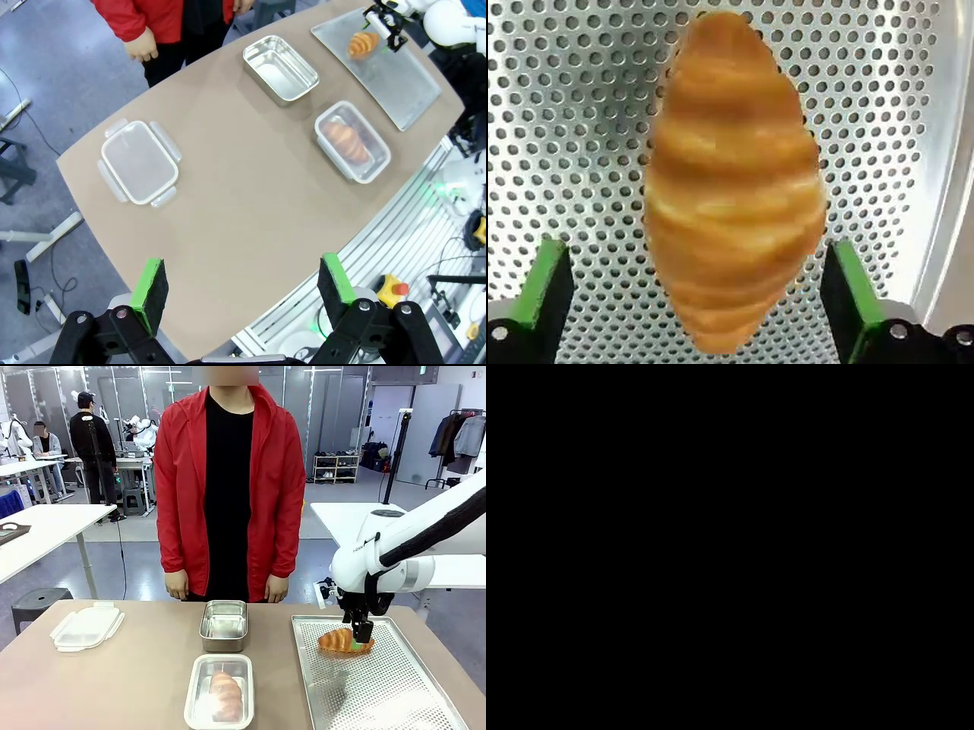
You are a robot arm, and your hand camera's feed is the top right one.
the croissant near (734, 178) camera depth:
14.1 centimeters
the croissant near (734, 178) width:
6.2 centimeters
